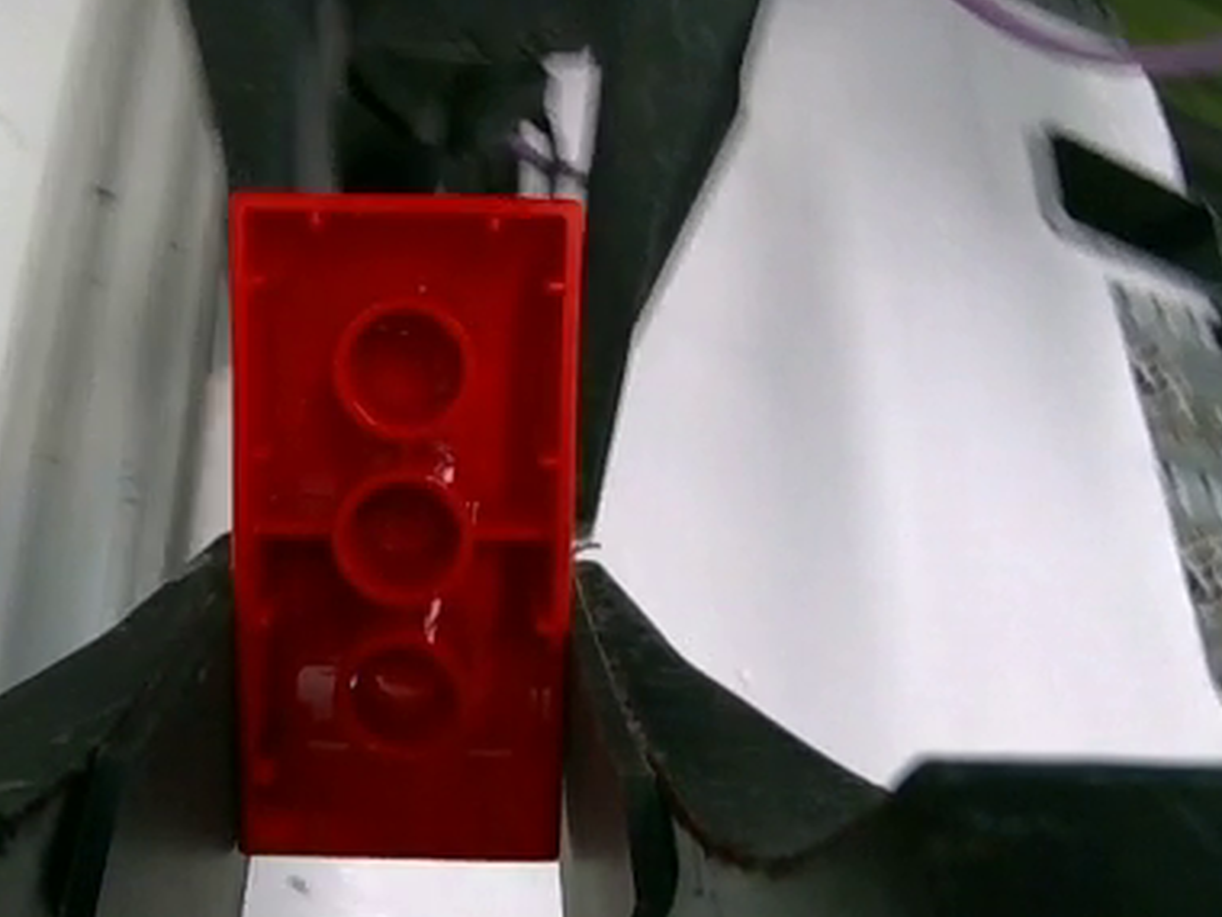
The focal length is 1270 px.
**What is the longest dimension of the red lego near (x=406, y=329) (centimeters)?**
Roughly 6.3 cm.

**Find the true width of the red lego near (x=406, y=329). Answer in centimeters.**
Roughly 3.1 cm.

